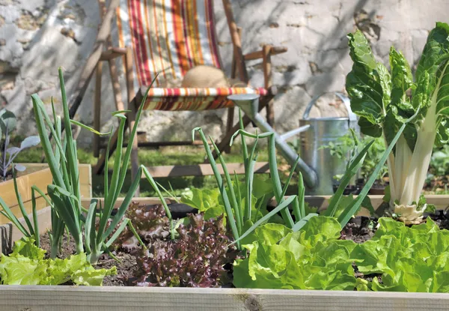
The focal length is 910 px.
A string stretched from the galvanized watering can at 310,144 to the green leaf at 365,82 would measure 4 ft.
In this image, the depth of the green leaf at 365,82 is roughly 7 ft.
